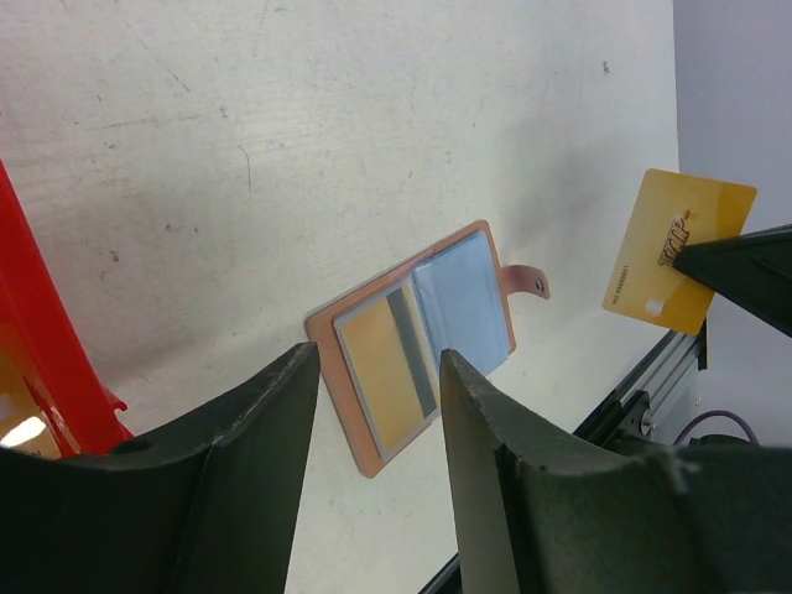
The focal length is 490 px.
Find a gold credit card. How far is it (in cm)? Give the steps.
Position in the image: (681, 210)
Endpoints: (654, 323), (702, 178)
Size in the image = √((702 − 654)² + (323 − 178)²) = 153 px
Physical size ≈ 8.3 cm
Distance = focal length × physical size ÷ size in the image = 490 × 8.3 ÷ 153 = 26.6 cm
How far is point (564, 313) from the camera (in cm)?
42.8
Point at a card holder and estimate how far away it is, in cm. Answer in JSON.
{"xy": [384, 334], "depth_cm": 27.7}
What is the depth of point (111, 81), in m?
0.183
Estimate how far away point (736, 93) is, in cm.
55.8
